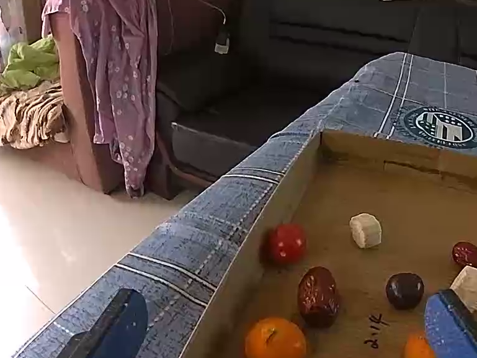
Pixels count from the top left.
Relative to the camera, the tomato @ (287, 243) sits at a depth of 27.0 centimeters.
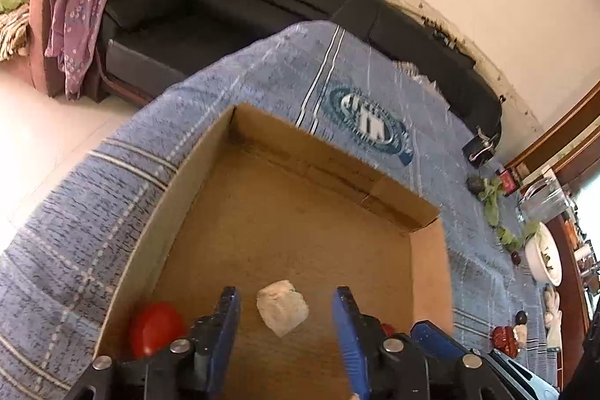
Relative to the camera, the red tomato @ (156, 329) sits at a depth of 10.0 centimeters.
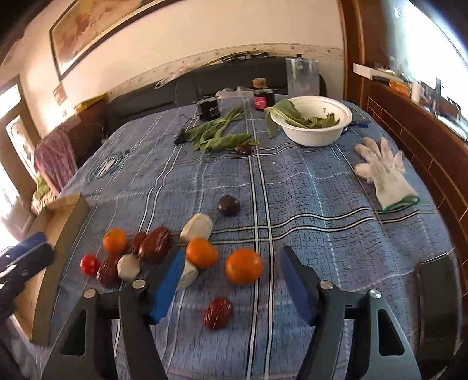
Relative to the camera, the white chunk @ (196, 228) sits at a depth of 18.3 centimeters.
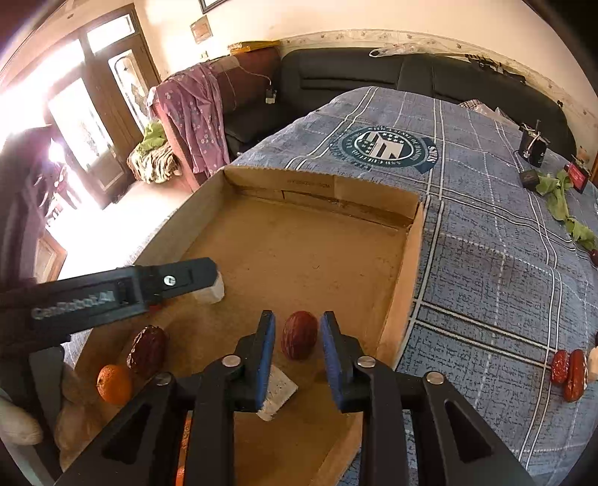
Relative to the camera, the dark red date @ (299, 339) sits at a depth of 13.1 centimeters.
